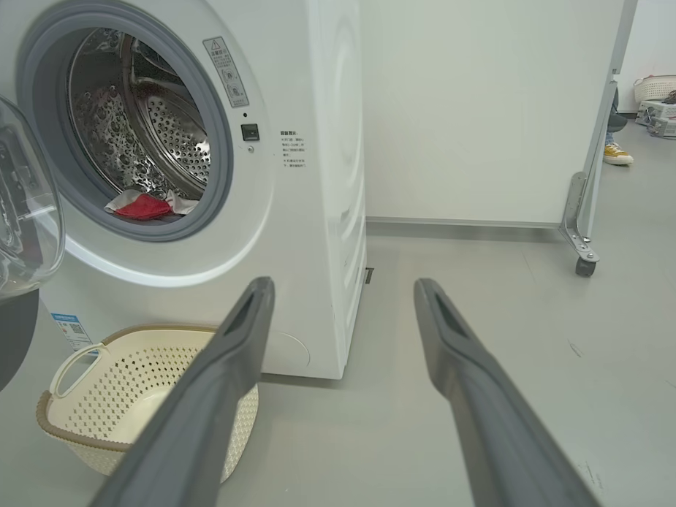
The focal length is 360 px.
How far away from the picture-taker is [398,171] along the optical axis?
3.591 ft

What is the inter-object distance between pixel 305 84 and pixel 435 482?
56.7 centimetres

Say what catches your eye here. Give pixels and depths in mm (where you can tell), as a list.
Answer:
- yellow shoe (618, 154)
- machine (315, 138): 467 mm

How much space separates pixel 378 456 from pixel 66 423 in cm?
48.6

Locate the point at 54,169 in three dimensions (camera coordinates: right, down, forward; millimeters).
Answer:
(-451, -135, 560)

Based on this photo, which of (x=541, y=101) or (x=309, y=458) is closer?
(x=309, y=458)

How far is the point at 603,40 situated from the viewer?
899mm

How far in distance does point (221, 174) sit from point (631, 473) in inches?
28.90

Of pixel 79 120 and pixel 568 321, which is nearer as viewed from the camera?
pixel 79 120

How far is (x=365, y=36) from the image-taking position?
3.165 ft

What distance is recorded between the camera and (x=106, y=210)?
23.80 inches

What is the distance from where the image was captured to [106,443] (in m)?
0.440

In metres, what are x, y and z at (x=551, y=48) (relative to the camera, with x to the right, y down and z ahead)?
(0.527, -0.506, 0.916)

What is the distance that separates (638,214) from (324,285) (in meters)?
1.301

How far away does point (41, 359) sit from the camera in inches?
31.56

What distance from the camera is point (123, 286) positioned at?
24.75 inches

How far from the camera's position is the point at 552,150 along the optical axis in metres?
1.009

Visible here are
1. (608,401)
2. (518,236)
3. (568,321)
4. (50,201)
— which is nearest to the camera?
(50,201)
